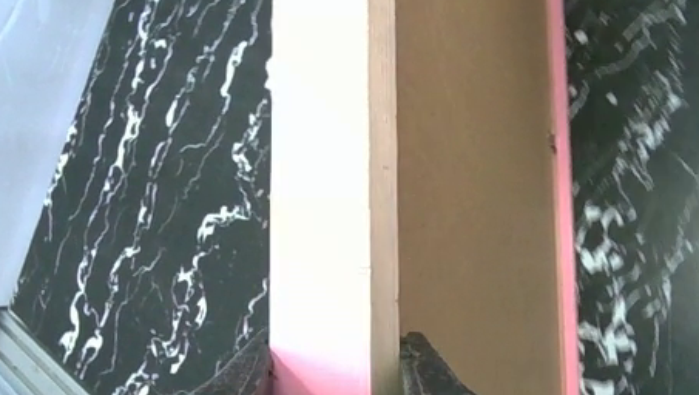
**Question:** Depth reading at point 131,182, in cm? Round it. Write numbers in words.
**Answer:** Sixty-eight centimetres.

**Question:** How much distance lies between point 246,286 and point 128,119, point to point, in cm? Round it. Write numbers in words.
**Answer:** Twenty-four centimetres.

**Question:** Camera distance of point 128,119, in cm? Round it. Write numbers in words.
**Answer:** Sixty-nine centimetres.

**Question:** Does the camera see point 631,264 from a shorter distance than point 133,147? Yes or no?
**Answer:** Yes.

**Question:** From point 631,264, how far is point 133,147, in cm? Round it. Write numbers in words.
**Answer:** Forty-nine centimetres.

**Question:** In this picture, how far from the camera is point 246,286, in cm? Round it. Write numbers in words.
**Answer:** Fifty-seven centimetres.

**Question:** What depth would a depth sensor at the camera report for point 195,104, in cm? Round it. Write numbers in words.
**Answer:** Sixty-four centimetres.

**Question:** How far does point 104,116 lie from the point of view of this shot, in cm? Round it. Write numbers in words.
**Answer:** Seventy-two centimetres.

